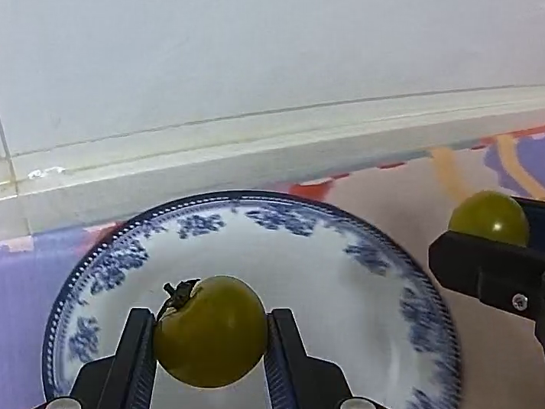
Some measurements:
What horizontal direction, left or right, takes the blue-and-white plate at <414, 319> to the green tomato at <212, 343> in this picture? left
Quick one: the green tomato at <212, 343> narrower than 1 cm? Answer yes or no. No
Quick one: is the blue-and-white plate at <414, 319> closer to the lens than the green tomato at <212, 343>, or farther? farther
